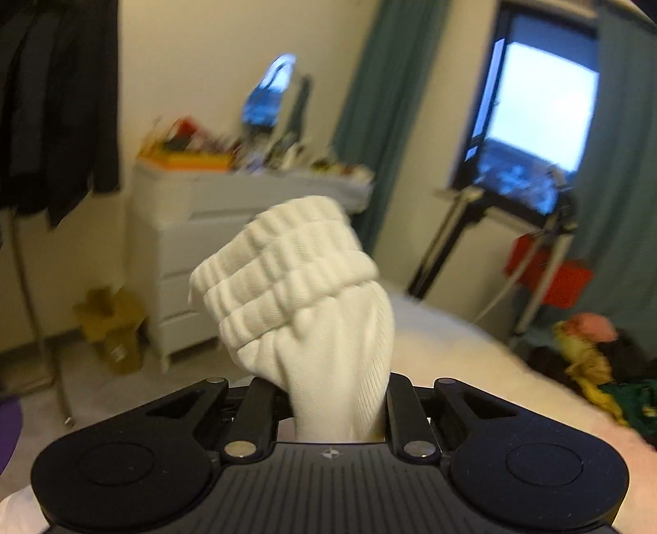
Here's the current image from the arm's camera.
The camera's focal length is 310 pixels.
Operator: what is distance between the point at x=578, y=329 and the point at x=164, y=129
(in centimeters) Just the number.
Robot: 203.9
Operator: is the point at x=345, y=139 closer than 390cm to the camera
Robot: Yes
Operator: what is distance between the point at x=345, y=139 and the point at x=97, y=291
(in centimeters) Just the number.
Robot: 166.6
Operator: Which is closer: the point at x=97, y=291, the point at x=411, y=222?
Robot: point at x=97, y=291
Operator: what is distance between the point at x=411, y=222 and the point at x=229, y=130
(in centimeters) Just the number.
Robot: 118.2
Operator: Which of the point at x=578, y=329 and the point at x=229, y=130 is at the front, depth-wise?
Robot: point at x=578, y=329
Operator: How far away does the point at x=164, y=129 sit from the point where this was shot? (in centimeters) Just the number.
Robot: 103.2
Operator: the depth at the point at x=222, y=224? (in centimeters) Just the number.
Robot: 104.3
